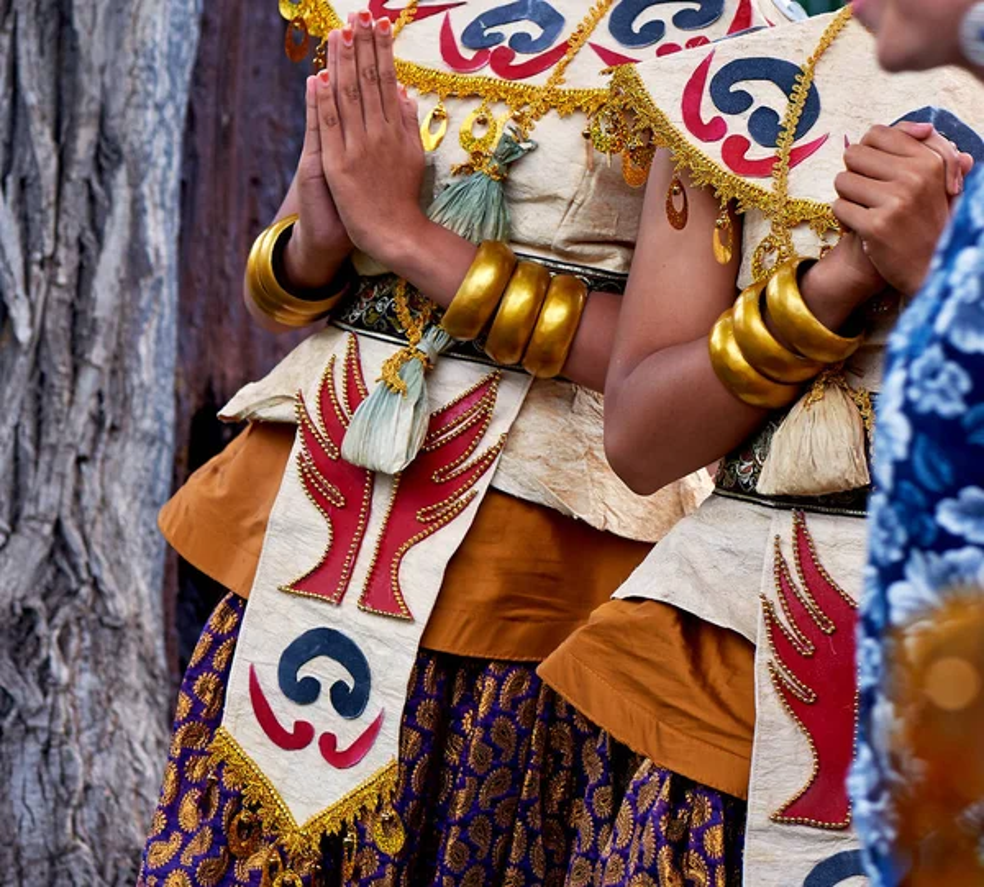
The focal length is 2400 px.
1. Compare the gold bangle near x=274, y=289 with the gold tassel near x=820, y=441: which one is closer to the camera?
The nearer one is the gold tassel.
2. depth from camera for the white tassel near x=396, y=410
I'd estimate 1.88 m.
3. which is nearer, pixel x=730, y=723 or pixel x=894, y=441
It looks like pixel x=894, y=441 is nearer.
